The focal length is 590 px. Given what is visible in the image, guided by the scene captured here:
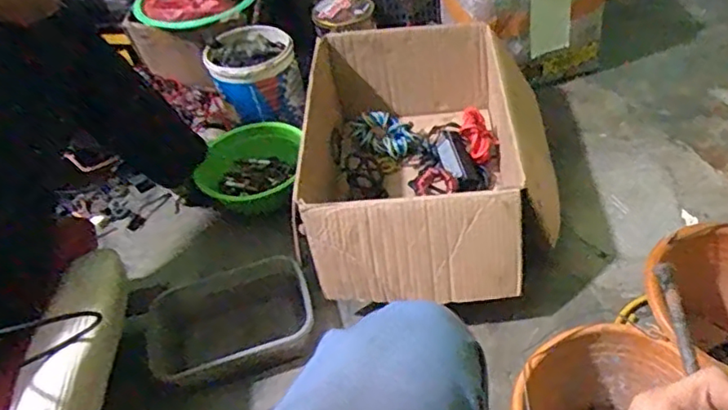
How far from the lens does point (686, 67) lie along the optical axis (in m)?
1.31

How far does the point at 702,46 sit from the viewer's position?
4.399 ft

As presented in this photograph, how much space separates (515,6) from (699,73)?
506 millimetres

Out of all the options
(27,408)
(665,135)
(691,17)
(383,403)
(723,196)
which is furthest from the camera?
(691,17)

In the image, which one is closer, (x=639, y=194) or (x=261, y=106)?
(x=639, y=194)

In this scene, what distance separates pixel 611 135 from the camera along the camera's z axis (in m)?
1.21

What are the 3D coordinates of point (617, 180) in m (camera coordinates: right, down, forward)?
(0.501, -0.048, 1.096)

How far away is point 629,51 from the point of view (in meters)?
1.37

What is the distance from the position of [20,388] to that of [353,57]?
0.81 meters

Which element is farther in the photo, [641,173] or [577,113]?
[577,113]

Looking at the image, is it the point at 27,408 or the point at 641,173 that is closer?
the point at 27,408

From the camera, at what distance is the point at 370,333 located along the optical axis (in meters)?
0.37

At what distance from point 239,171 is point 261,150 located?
59 millimetres

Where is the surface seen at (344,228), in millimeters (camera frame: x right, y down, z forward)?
(-25, 35, 883)

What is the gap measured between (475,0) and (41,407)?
0.98 m

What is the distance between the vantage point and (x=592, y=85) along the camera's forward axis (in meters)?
1.33

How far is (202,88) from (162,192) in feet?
1.02

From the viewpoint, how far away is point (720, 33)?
53.54 inches

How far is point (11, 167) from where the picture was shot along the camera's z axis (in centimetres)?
121.4

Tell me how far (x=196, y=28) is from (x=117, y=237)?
478mm

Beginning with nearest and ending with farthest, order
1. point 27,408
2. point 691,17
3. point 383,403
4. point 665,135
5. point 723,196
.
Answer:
point 383,403 → point 27,408 → point 723,196 → point 665,135 → point 691,17

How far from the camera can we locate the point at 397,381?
1.156 ft

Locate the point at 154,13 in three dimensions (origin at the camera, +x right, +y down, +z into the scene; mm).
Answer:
(-427, -401, 1342)
